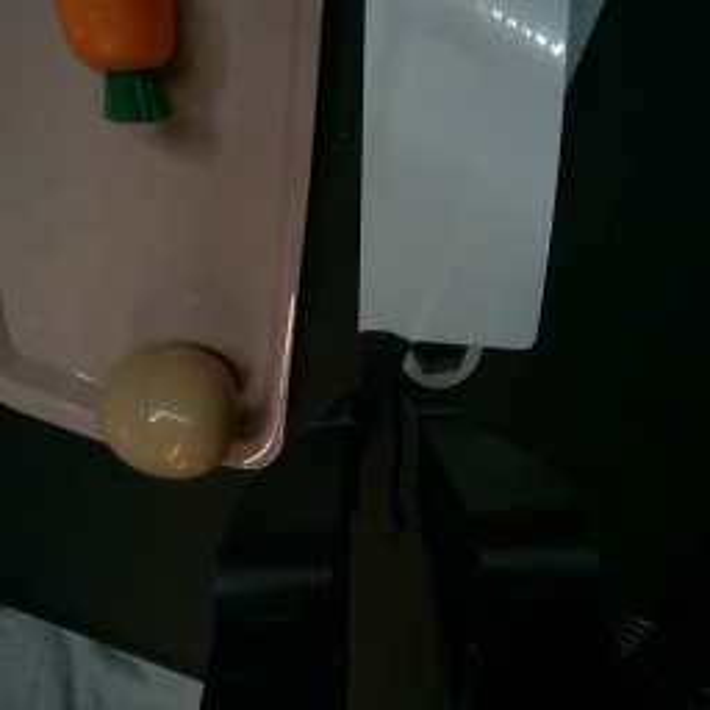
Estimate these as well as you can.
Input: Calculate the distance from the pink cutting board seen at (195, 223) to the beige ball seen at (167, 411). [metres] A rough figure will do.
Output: Roughly 0.06 metres.
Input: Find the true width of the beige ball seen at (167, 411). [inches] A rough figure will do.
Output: My estimate is 2 inches.
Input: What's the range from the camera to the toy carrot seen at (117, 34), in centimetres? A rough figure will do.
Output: The toy carrot seen at (117, 34) sits about 13 centimetres away.
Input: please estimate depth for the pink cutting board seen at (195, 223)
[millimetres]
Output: Depth: 169 millimetres.
